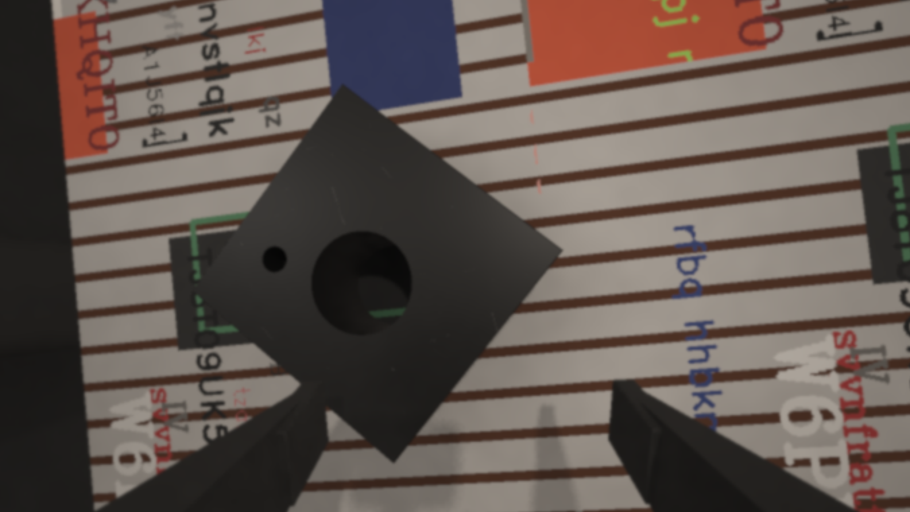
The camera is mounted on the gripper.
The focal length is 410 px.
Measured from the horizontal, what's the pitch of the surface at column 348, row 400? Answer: 0 degrees
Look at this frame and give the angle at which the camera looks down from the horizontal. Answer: 81 degrees
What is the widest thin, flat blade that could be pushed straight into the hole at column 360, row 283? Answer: 4 cm
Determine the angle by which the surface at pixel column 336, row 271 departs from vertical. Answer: 0 degrees
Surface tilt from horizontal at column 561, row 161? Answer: 0 degrees
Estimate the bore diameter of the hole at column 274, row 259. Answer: 1 cm
